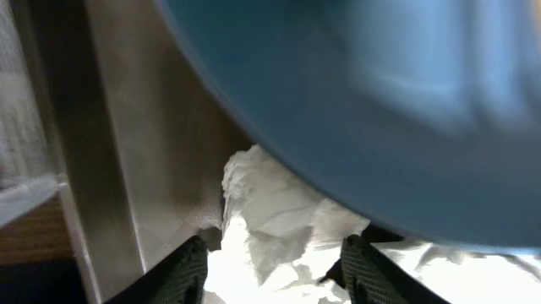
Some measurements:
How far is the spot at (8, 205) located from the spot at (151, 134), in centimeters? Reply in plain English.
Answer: It comes to 4.7 cm.
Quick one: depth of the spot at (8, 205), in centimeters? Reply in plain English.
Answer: Depth: 8.3 cm.
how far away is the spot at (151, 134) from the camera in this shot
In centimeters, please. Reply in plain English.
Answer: Estimated at 10.6 cm.
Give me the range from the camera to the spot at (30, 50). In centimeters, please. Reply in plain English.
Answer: Close to 8.7 cm.
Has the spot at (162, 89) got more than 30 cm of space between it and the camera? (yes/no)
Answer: no
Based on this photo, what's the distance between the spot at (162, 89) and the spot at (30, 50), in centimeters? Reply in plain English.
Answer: They're about 4.1 cm apart.
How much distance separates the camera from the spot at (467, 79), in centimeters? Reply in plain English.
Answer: Roughly 10.6 cm from the viewpoint.
